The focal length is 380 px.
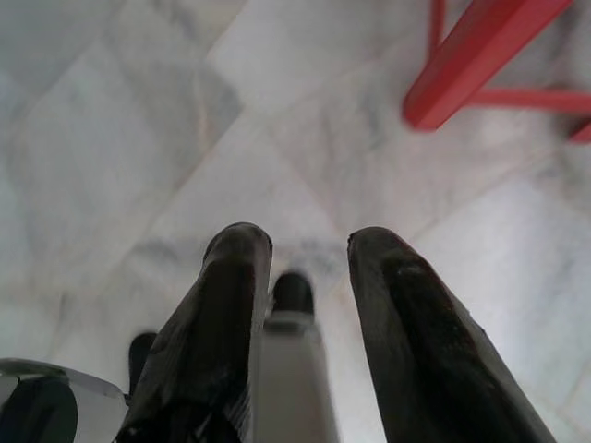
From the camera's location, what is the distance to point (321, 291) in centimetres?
64.9

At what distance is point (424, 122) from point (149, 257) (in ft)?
1.740

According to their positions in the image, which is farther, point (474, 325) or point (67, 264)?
point (67, 264)

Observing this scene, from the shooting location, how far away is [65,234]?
68.1 cm

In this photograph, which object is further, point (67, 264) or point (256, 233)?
point (67, 264)

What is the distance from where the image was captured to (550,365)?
2.043ft

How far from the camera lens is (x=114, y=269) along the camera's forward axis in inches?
26.37

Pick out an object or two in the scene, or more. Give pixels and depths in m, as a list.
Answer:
- red stool [480,55]: 0.439 m

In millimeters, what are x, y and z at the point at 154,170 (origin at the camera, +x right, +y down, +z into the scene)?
(-257, -81, 683)

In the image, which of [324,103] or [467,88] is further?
[324,103]

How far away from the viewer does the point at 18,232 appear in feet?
2.255

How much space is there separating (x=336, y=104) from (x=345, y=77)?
0.170 feet

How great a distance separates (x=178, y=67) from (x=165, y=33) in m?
0.075

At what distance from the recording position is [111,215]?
0.679 meters

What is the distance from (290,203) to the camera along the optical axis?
66.3 centimetres

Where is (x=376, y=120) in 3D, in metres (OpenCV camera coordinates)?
(0.142, -0.167, 0.664)

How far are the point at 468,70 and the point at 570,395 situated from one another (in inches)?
21.86

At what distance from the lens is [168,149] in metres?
0.685
